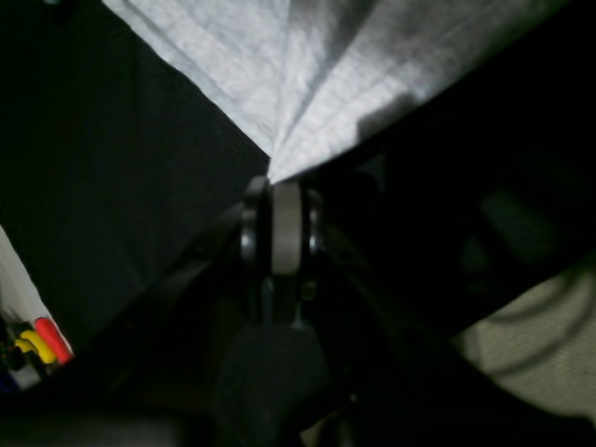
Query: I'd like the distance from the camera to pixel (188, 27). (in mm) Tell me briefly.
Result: It's about 223 mm away.
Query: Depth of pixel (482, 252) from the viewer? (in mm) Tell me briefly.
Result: 151 mm.
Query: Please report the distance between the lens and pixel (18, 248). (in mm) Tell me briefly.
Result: It's about 479 mm away.
